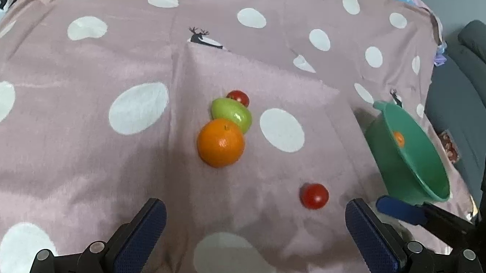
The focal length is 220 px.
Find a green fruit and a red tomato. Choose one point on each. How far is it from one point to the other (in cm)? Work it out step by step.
Green fruit: at (225, 108), depth ≈ 23.6 cm
Red tomato: at (314, 195), depth ≈ 22.7 cm
Difference across the image ≈ 13.2 cm
Depth difference = 23.6 - 22.7 = 0.9 cm
Distance = √(difference across the image² + depth difference²) = √(13.2² + 0.9²) = 13.2 cm
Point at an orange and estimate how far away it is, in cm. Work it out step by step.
Position in the image: (221, 139)
Edge pixels: (213, 119), (226, 165)
Size in the image = √((226 - 213)² + (165 - 119)²) = 48 px
Physical size ≈ 4.4 cm
Distance = focal length · physical size / size in the image = 220 · 4.4 / 48 = 20.2 cm
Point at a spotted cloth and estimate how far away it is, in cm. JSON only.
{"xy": [94, 85], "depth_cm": 20.1}
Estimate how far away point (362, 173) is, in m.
0.282
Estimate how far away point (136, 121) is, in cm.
19.0
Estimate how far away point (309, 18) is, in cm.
53.7
